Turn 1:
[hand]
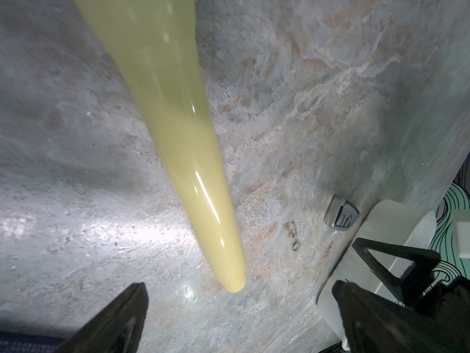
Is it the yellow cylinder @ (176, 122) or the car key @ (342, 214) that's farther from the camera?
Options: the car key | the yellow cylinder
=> the car key
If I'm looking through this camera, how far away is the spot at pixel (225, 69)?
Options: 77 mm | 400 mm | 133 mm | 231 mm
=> 133 mm
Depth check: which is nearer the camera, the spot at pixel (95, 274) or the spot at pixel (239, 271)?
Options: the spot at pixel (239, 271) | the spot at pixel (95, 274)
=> the spot at pixel (95, 274)
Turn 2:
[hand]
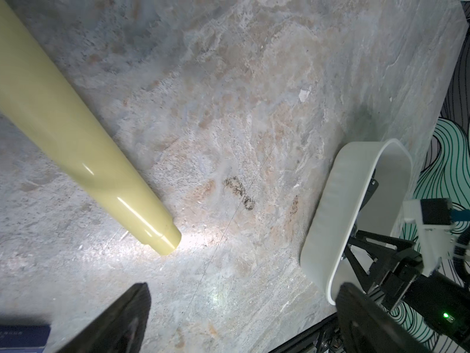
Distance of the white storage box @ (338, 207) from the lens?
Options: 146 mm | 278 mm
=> 278 mm
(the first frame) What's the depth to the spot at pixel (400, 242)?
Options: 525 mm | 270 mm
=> 270 mm
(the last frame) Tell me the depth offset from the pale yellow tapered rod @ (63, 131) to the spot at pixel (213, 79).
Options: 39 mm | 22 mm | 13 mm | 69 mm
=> 69 mm
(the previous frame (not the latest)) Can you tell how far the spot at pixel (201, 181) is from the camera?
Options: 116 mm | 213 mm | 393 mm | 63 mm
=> 116 mm
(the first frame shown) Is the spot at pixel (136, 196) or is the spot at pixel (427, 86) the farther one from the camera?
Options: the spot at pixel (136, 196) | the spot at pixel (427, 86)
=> the spot at pixel (427, 86)
